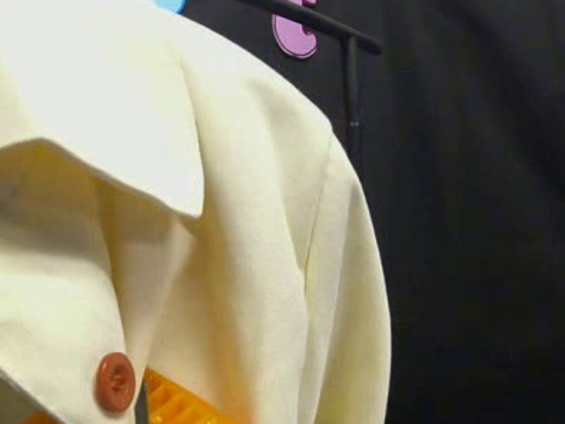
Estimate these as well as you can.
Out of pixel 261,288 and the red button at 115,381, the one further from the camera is pixel 261,288.
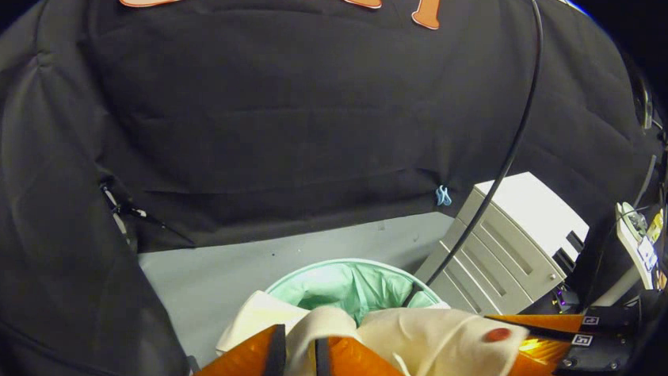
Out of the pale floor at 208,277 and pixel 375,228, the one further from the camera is pixel 375,228.
